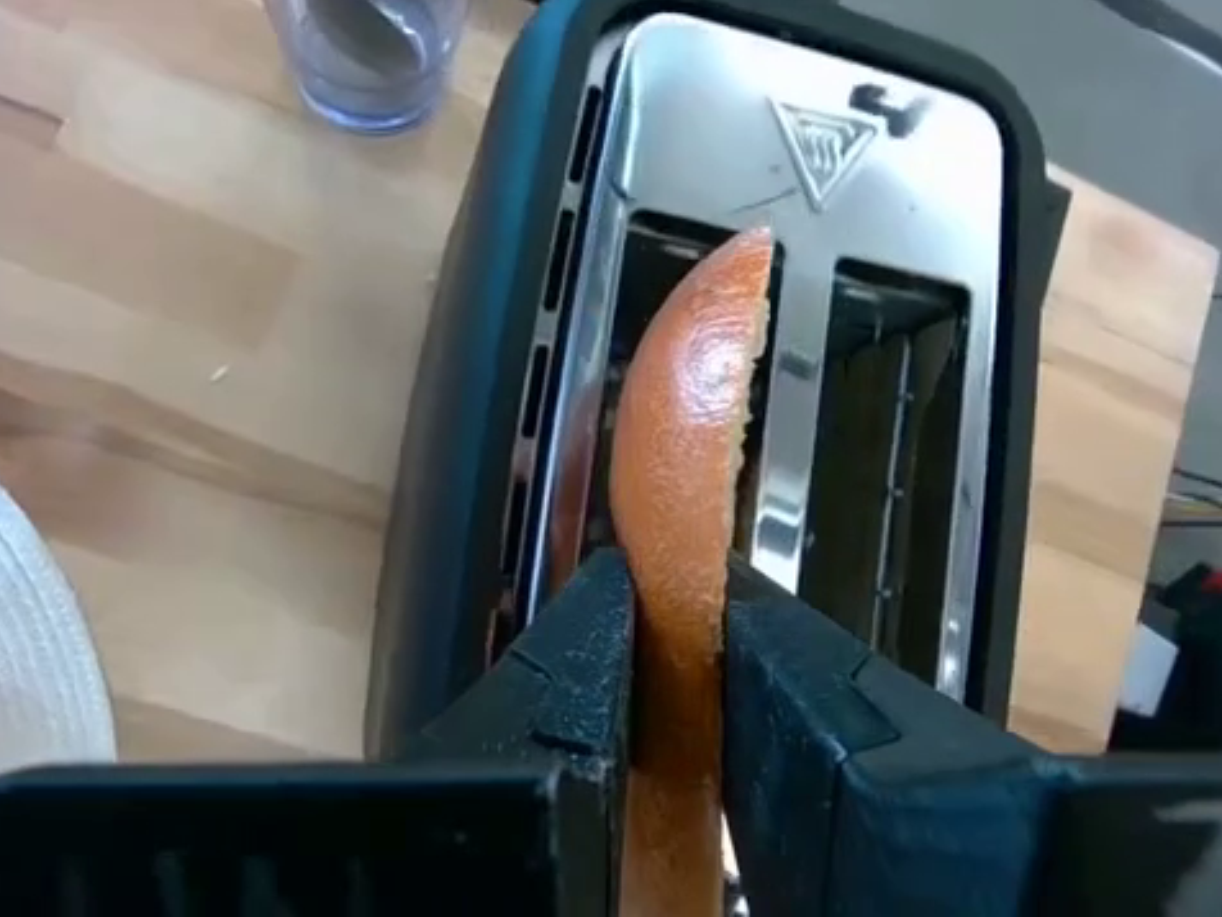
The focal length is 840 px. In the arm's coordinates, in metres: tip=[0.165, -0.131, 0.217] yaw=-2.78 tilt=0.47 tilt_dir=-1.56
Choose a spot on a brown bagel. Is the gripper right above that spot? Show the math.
Brown bagel: pixel (684, 407)
Spot straight below the gripper: (529, 553)
Offset right in the picture ≈ -0.002 m
Offset up in the picture ≈ 0.024 m
Picture right, in the arm's axes = (cos(yaw), sin(yaw)) = (cos(-2.78), sin(-2.78)) = (-0.935, -0.354)
Picture up, in the arm's axes = (-sin(yaw), cos(yaw)) = (0.354, -0.935)
Move = offset right × picture right + offset up × picture up = -0.002 × (-0.935, -0.354) + 0.024 × (0.354, -0.935) = (0.010, -0.022) m
Goal = tip + move = (0.165, -0.131) + (0.010, -0.022) = (0.175, -0.153) m
Distance to move = √(0.010² + (-0.022)²) = 0.024 m
Lined up (within 0.02 m)? 0.024 ≥ 0.02, so no
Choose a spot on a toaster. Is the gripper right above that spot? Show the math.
Toaster: pixel (704, 116)
Spot straight below the gripper: (529, 553)
Offset right in the picture ≈ 0.020 m
Offset up in the picture ≈ 0.095 m
Picture right, in the arm's axes = (cos(yaw), sin(yaw)) = (cos(-2.78), sin(-2.78)) = (-0.935, -0.354)
Picture up, in the arm's axes = (-sin(yaw), cos(yaw)) = (0.354, -0.935)
Move = offset right × picture right + offset up × picture up = 0.020 × (-0.935, -0.354) + 0.095 × (0.354, -0.935) = (0.015, -0.096) m
Goal = tip + move = (0.165, -0.131) + (0.015, -0.096) = (0.180, -0.227) m
Distance to move = √(0.015² + (-0.096)²) = 0.097 m
Lined up (within 0.02 m)? 0.097 ≥ 0.02, so no
